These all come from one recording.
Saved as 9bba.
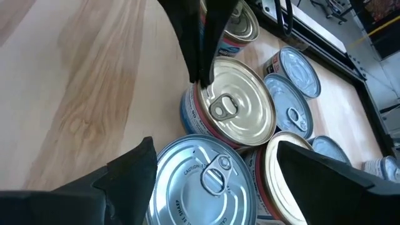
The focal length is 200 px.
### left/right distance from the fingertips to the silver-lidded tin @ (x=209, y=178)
Left by 0.2 inches

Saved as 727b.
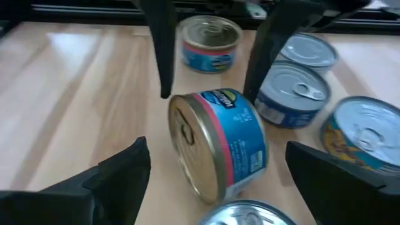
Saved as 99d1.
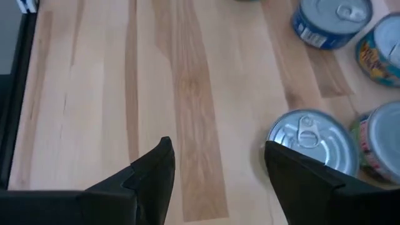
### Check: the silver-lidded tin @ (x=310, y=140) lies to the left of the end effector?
Nope

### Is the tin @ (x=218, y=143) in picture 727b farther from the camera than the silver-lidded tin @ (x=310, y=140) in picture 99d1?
Nope

